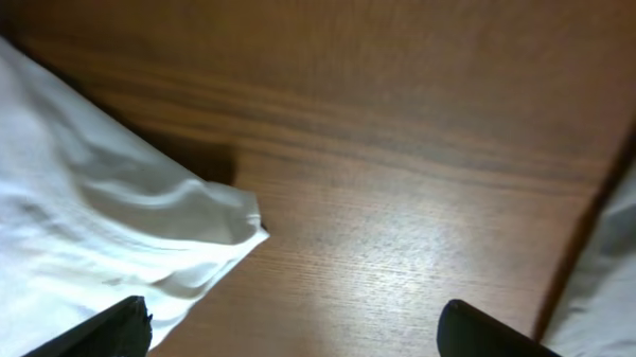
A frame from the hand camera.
Measure the gap from the fingertips to the white cloth at (x=95, y=226). Answer: 149 mm
